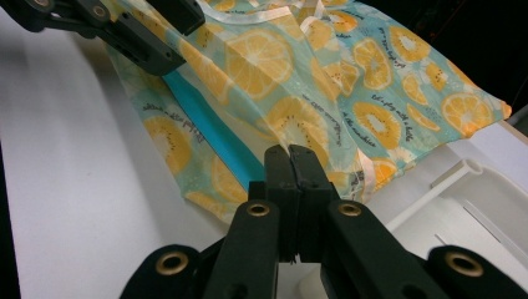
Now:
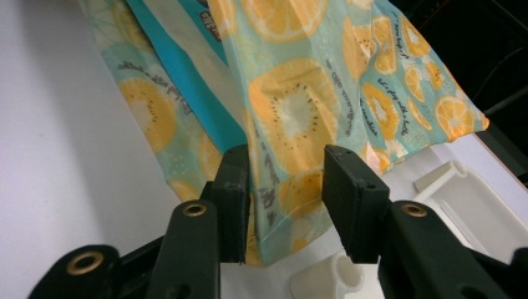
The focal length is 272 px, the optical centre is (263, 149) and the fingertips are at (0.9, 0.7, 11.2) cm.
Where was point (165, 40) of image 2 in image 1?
[180, 83]
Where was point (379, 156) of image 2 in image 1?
[379, 163]
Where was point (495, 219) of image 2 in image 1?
[524, 215]
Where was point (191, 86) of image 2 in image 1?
[203, 118]
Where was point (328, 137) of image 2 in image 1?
[319, 147]
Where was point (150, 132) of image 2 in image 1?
[169, 159]
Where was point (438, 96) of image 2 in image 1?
[444, 96]
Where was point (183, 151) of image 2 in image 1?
[197, 173]
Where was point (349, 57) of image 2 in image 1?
[323, 88]
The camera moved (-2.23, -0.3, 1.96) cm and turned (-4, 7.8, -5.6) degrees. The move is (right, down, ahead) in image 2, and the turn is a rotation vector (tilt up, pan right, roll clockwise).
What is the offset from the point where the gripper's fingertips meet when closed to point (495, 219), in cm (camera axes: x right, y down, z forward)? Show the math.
Same point in image 1: (524, 215)
Lens distortion: small
Without the rotation = (524, 215) rotated by (4, -7.8, 5.6) degrees = (452, 210)
Disparity in x = 452 − 495 = -43 px
Pixels from centre = 452 − 263 = 189 px
Depth = (focal length × move right − pixels from centre × move ahead) ÷ disparity = (272 × (-2.23) − 189 × 1.96) ÷ (-43) = (-606.56 − 370.44) ÷ (-43) = -977 ÷ (-43) = 22.7 cm
Right of the camera ≈ 19.6 cm
Down from the camera ≈ 6.0 cm
From the fingertips = (right, down, depth) − fingertips = (19.6, 6.0, 22.7) − (0.9, 0.7, 11.2) = (18.7, 5.3, 11.5) cm
Between the fingers? no
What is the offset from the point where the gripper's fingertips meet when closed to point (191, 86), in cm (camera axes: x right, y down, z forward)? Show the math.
Same point in image 1: (203, 118)
Lens distortion: small
Without the rotation = (203, 118) rotated by (4, -7.8, 5.6) degrees = (166, 89)
Disparity in x = 166 − 191 = -25 px
Pixels from centre = 166 − 263 = -97 px
Depth = (focal length × move right − pixels from centre × move ahead) ÷ disparity = (272 × (-2.23) − (-97) × 1.96) ÷ (-25) = (-606.56 − (-190.12)) ÷ (-25) = -416.44 ÷ (-25) = 16.7 cm
Right of the camera = (x − centre x) × depth ÷ focal length = (191 − 263) × 16.7 ÷ 272 = -4.4 cm
Down from the camera = (y − centre y) × depth ÷ focal length = (86 − 149) × 16.7 ÷ 272 = -3.9 cm
From the fingertips = (right, down, depth) − fingertips = (-4.4, -3.9, 16.7) − (0.9, 0.7, 11.2) = (-5.3, -4.6, 5.5) cm
Between the fingers? no
